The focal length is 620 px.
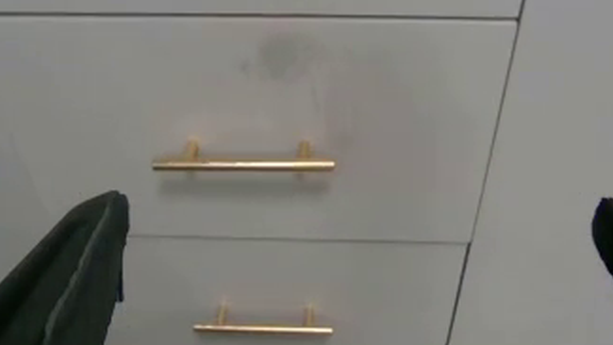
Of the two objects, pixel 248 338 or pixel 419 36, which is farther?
pixel 248 338

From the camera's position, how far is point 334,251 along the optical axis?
56.3 cm

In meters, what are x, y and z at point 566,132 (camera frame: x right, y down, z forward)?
(0.200, -0.030, 0.475)

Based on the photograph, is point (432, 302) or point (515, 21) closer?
point (515, 21)

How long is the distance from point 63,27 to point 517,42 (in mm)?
316

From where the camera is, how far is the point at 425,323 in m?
0.62

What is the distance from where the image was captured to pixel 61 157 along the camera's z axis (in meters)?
0.52

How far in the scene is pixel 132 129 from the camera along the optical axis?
0.49 m

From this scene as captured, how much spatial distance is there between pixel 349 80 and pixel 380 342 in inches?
12.32

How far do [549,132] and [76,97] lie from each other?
0.36m

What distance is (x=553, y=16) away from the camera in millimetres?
422

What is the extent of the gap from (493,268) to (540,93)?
7.31 inches

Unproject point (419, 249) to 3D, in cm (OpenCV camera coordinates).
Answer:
(10.2, 7.1, 55.7)

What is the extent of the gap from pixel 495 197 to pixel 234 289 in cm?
26.1

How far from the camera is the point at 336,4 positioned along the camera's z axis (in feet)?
1.39

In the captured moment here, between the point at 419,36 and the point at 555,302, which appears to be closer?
the point at 419,36

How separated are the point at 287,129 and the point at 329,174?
54 millimetres

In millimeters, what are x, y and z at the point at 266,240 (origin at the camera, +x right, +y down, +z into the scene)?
(-36, 62, 559)

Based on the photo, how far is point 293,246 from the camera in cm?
56.1

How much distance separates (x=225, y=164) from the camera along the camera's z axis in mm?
488

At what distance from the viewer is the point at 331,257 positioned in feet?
1.86
